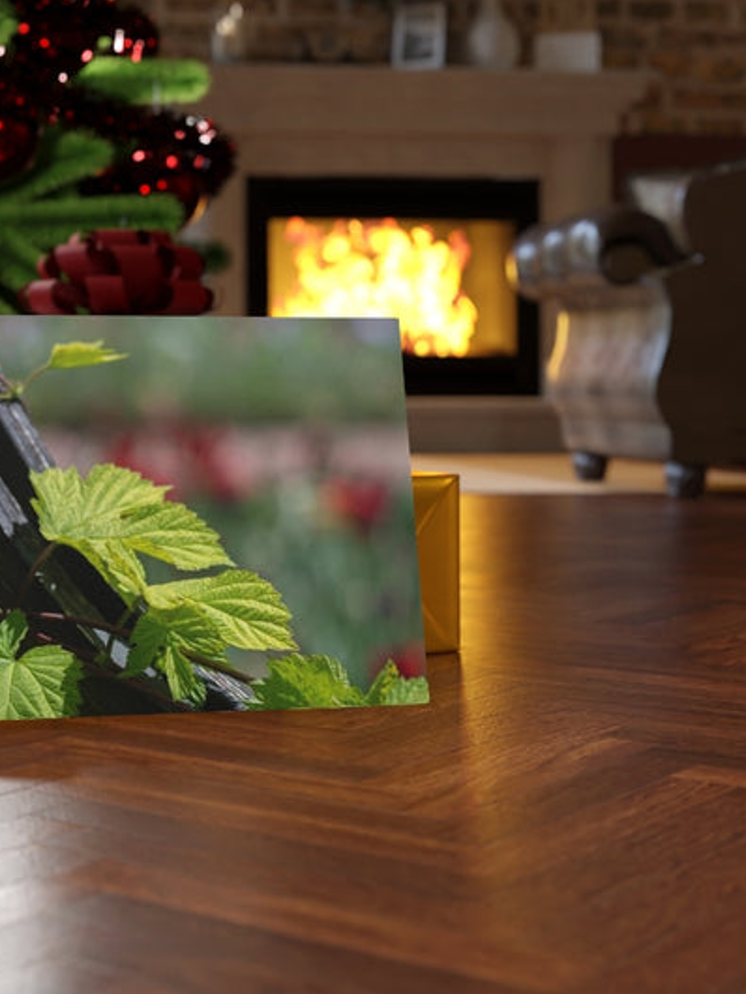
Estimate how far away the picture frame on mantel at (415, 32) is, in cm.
603.1
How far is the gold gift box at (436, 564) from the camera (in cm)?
158.5
